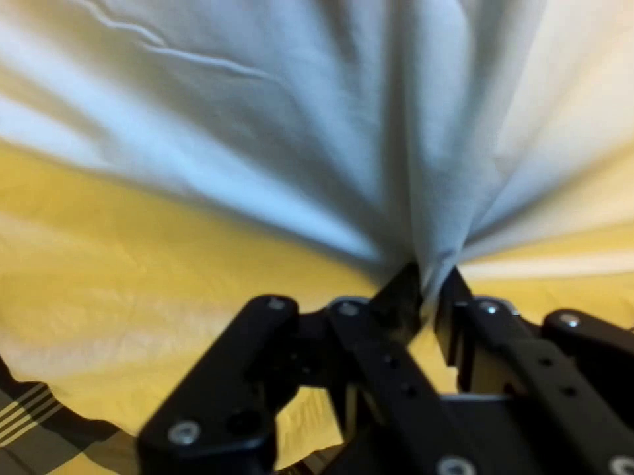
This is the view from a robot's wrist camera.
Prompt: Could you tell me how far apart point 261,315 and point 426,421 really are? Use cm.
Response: approximately 5.0 cm

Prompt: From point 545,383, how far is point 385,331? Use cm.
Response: approximately 3.9 cm

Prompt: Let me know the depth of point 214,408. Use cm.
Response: approximately 9.1 cm

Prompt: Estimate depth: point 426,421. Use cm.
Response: approximately 7.9 cm

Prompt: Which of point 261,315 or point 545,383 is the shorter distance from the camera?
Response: point 545,383

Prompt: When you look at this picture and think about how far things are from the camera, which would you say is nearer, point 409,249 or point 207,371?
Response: point 207,371

